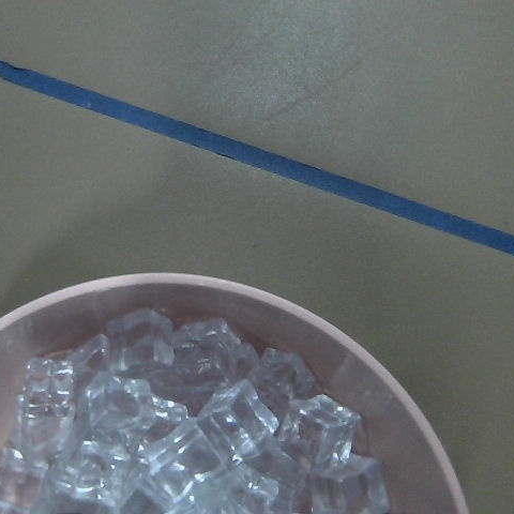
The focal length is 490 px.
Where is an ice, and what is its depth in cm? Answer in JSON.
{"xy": [348, 487], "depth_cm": 19.9}
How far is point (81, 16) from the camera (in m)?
0.27
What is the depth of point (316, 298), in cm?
26.0
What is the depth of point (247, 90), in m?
0.27
